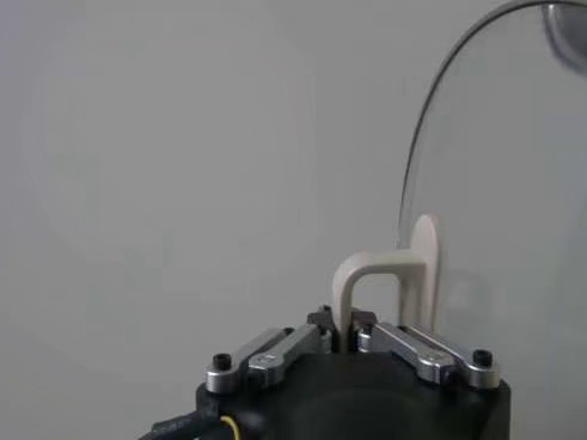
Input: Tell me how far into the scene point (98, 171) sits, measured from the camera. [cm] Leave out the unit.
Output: 65.1
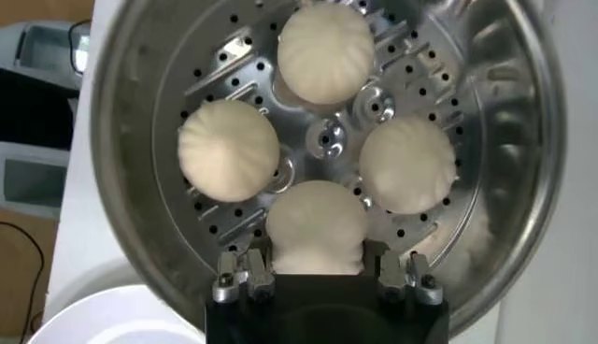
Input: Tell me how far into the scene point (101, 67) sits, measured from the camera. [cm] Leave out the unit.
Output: 18.0
